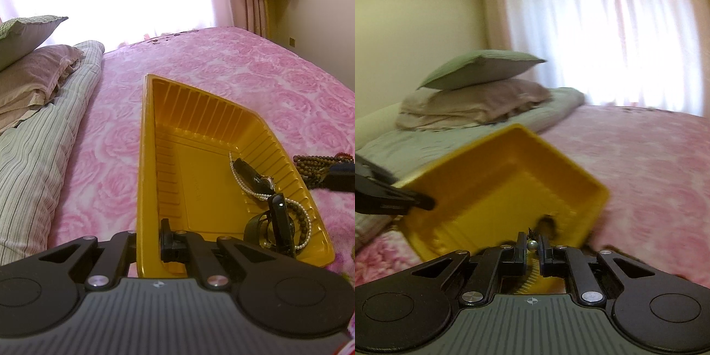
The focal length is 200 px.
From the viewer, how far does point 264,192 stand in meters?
0.243

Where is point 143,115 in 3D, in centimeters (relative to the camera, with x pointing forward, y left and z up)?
(17.9, 3.0, 5.7)

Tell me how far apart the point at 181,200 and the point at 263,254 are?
0.145 metres

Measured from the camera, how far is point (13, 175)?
0.764 feet

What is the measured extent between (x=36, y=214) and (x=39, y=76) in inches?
14.76

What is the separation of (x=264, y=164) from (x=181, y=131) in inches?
5.24

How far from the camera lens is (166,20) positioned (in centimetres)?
135.5

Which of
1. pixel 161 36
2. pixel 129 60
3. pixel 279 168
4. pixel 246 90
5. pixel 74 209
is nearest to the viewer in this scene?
pixel 279 168

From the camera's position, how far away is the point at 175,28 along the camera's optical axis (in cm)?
142.9

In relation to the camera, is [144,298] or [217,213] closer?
[144,298]

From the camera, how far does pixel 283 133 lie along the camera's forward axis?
338 millimetres

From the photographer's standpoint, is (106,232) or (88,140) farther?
(88,140)

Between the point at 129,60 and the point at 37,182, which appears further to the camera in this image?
the point at 129,60

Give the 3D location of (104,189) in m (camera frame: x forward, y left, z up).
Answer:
(0.312, 0.117, -0.020)

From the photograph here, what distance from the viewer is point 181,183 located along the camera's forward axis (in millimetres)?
233

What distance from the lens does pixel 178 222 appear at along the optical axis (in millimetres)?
198

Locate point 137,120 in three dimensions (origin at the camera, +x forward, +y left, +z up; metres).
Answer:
(0.433, 0.087, 0.128)

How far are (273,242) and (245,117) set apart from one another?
0.203 meters

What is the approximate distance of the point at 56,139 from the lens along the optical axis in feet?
1.077

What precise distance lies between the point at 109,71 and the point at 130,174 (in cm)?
64.1

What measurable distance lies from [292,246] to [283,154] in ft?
0.436

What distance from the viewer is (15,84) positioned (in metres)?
0.347

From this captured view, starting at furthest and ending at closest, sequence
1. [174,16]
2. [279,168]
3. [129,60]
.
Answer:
[174,16], [129,60], [279,168]
